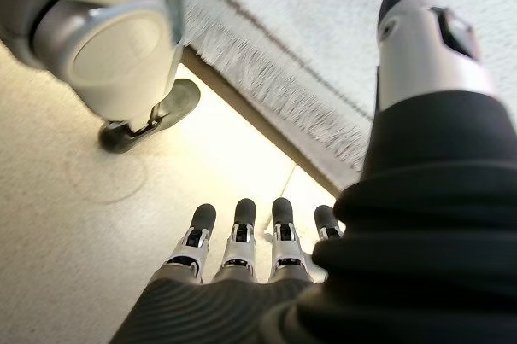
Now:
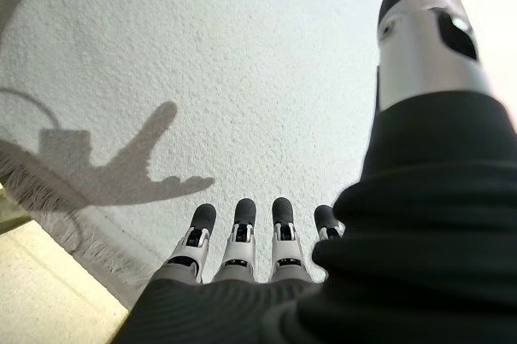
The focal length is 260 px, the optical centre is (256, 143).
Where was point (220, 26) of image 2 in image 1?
out of view
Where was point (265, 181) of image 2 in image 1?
out of view
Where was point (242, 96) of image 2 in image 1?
out of view
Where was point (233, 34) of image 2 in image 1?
out of view
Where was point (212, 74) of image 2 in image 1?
out of view
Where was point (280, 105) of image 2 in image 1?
out of view
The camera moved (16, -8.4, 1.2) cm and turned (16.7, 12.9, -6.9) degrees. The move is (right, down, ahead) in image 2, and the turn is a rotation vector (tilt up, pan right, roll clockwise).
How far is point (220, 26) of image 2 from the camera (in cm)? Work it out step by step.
In image 1: out of view, so can't triangulate
Depth by eye ≈ 26.0 cm
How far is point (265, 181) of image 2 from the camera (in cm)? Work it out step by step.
In image 1: out of view, so can't triangulate
Depth by eye ≈ 28.0 cm
